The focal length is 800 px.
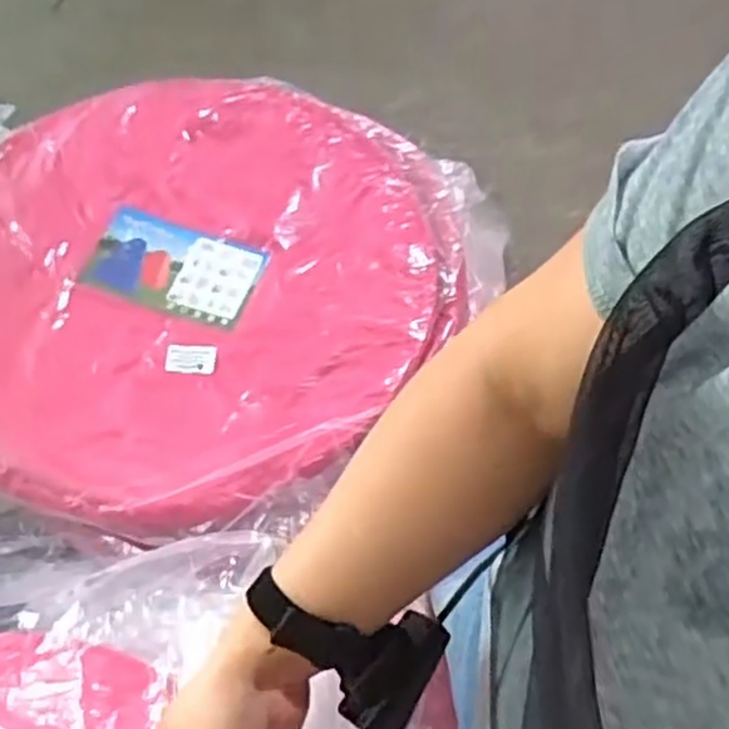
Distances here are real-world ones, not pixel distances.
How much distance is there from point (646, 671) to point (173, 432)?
2.041ft

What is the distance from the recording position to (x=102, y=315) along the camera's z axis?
0.845 metres

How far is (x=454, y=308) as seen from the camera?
35.46 inches

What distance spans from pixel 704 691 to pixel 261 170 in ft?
2.791

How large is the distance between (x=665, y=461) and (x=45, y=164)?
2.907 ft

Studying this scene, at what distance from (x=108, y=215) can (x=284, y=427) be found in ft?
1.057

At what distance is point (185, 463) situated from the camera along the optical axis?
75.7cm

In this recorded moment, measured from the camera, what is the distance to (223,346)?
33.29 inches

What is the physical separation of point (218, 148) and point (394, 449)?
27.15 inches

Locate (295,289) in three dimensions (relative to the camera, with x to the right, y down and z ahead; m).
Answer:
(-0.075, -0.080, 0.887)

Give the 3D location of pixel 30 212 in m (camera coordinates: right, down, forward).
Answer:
(-0.364, -0.163, 0.896)

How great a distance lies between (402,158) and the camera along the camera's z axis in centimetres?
99.6

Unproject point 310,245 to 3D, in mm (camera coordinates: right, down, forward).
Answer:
(-60, -132, 916)

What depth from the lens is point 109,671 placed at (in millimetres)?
522

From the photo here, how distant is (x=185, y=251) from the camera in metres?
0.907

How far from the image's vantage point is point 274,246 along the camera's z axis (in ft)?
3.002

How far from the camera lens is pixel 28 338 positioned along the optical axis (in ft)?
2.730
